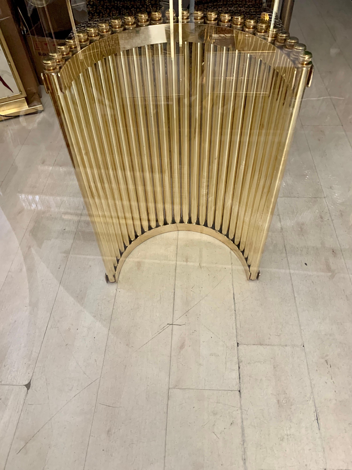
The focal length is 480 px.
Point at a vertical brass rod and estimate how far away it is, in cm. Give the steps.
Pixel: (280, 162)
Edge pixels: (252, 277), (303, 66)
Size in pixels = sqrt((303 - 252)^2 + (277 - 66)^2) = 217 px
Real size ≈ 54.5 cm
Depth = focal length * real size / size in pixels = 480 * 54.5 / 217 = 120.6 cm
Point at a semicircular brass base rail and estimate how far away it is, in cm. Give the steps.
Pixel: (182, 229)
Edge pixels: (125, 250), (236, 246)
Size in pixels = sqrt((236 - 125)^2 + (250 - 246)^2) = 111 px
Real size ≈ 38.9 cm
Depth = focal length * real size / size in pixels = 480 * 38.9 / 111 = 168.2 cm
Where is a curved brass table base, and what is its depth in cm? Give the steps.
Pixel: (179, 134)
Edge pixels: (65, 136), (292, 132)
Size in pixels = sqrt((292 - 65)^2 + (136 - 132)^2) = 227 px
Real size ≈ 62.1 cm
Depth = focal length * real size / size in pixels = 480 * 62.1 / 227 = 131.3 cm
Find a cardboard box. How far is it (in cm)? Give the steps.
Pixel: (39, 51)
Edge pixels: (32, 30), (42, 84)
Size in pixels = sqrt((42 - 32)^2 + (84 - 30)^2) = 55 px
Real size ≈ 24.6 cm
Depth = focal length * real size / size in pixels = 480 * 24.6 / 55 = 214.7 cm
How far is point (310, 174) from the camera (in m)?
1.93
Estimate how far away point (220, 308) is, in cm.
150.8
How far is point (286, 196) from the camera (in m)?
1.86
